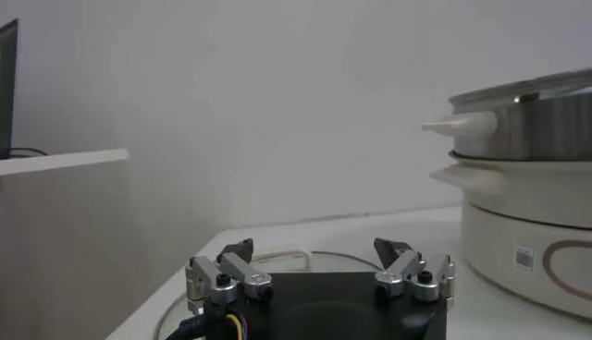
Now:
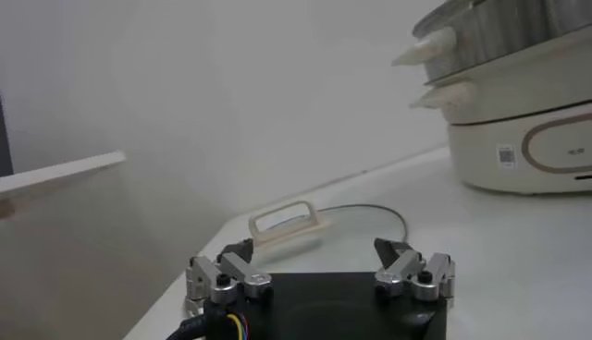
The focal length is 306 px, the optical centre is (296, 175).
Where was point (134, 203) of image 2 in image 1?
[128, 195]
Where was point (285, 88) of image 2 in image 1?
[305, 113]
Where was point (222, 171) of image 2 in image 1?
[223, 182]
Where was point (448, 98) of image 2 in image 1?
[473, 184]
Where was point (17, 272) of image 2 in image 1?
out of view
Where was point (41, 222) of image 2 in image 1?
[29, 193]
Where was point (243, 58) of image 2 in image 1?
[269, 75]
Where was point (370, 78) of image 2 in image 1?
[392, 123]
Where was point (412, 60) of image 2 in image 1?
[443, 131]
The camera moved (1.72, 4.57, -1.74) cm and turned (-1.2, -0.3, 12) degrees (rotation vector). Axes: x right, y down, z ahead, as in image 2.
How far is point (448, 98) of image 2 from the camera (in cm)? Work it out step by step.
Same point in image 1: (473, 184)
Lens distortion: small
Without the rotation = (473, 184) rotated by (1.2, 0.3, -12) degrees = (473, 140)
Parallax in y = 140 - 98 = 42 px
Pixels from centre = 140 - 175 = -35 px
Depth = (focal length * move down - pixels from centre * move ahead) / parallax = (306 * 4.57 - (-35) * (-1.74)) / 42 = (1398.42 - 60.9) / 42 = 1337.52 / 42 = 31.8 cm
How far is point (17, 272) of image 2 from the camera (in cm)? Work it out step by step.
Same point in image 1: out of view, so can't triangulate
Estimated depth ≈ 80.1 cm
